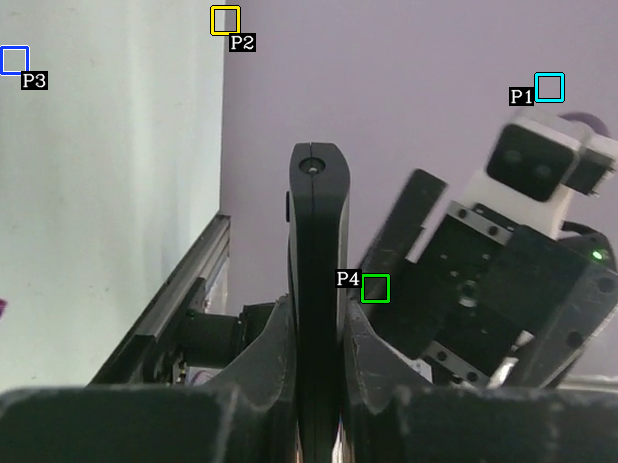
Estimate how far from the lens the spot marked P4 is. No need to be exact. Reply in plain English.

Along the camera's viewing axis, the spot marked P4 is 229 mm out.

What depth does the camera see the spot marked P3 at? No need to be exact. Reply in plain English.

Measured from the camera, the spot marked P3 is 206 mm away.

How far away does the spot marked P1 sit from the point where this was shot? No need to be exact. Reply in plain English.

Looking through the camera, the spot marked P1 is about 709 mm away.

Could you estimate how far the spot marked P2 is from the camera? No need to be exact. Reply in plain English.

From the viewpoint of this photo, the spot marked P2 is 673 mm away.

